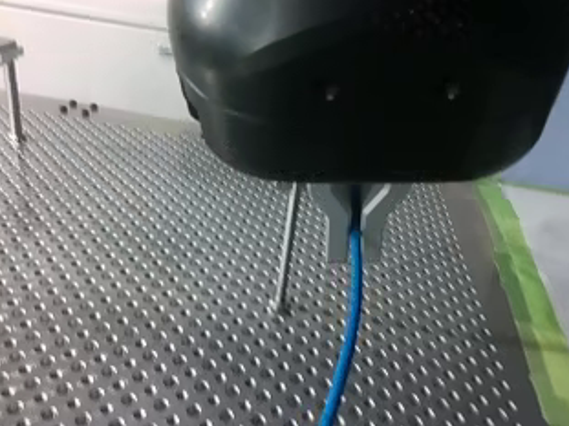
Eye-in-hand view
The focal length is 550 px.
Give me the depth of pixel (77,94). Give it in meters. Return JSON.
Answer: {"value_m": 1.281}
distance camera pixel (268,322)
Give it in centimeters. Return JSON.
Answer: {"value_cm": 42.5}
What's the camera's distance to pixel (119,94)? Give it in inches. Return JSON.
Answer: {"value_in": 50.1}
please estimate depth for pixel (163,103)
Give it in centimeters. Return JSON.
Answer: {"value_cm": 127.1}
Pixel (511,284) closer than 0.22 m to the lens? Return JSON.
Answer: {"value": false}
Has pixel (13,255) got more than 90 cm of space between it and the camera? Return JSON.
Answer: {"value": false}
